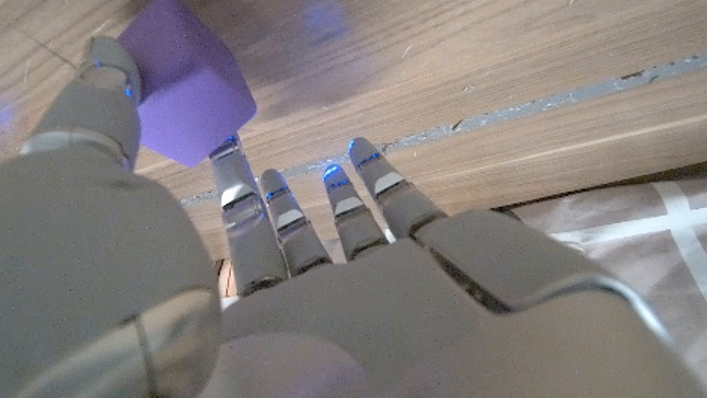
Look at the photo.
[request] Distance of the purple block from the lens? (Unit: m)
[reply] 0.106 m
